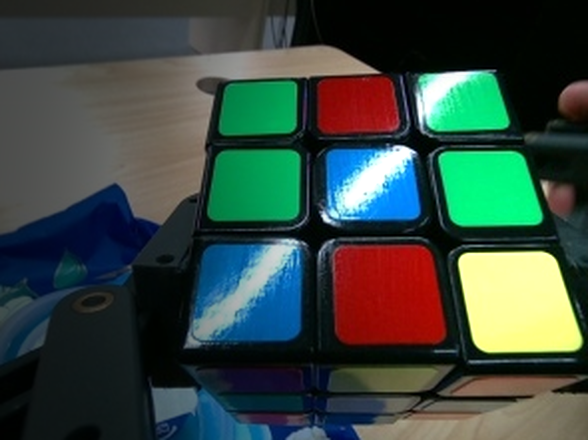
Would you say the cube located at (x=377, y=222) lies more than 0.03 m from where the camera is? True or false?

True

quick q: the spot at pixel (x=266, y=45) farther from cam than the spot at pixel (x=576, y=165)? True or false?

True

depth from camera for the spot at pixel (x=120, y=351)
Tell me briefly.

0.060 m, roughly.

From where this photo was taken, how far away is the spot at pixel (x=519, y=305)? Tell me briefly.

About 0.062 m from the camera.

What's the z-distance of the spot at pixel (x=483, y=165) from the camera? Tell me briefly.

0.077 m from the camera.

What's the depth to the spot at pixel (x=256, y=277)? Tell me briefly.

Somewhere near 0.069 m.

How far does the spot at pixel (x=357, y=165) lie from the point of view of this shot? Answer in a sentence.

It's 0.079 m away.

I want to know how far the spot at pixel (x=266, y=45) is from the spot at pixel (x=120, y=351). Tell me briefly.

2.039 m

